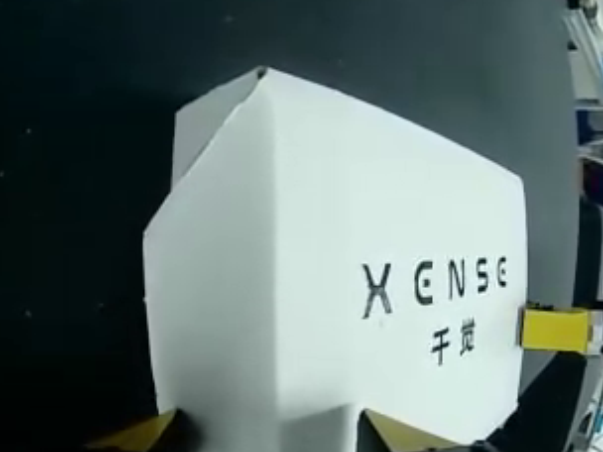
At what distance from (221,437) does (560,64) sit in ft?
2.18

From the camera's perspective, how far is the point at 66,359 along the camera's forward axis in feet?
0.32

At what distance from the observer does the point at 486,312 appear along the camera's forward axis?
0.19m

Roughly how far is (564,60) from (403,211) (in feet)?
2.08

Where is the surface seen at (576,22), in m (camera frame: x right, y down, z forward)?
(0.885, -0.676, 1.013)

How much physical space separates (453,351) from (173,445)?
11.7cm

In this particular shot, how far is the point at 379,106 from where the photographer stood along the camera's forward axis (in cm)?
19.1

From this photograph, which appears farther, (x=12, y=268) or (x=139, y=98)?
(x=139, y=98)

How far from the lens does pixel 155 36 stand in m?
0.12

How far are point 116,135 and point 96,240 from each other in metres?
0.03

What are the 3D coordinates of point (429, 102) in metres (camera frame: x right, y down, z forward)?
(0.073, -0.071, 0.223)

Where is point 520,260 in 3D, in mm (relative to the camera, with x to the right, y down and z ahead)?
(132, 18, 226)

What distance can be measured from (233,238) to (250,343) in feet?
0.09

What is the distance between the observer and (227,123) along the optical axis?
3.97 inches

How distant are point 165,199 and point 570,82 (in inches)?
27.86

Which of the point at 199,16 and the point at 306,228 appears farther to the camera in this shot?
the point at 199,16

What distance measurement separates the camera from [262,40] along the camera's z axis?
0.471ft

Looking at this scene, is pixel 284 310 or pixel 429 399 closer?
pixel 284 310

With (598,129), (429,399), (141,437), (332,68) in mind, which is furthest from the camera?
(598,129)

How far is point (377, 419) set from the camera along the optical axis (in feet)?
0.32

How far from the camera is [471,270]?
170mm

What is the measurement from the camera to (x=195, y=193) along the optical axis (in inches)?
4.14

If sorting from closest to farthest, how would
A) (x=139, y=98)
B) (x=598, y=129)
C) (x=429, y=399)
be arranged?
(x=139, y=98) → (x=429, y=399) → (x=598, y=129)
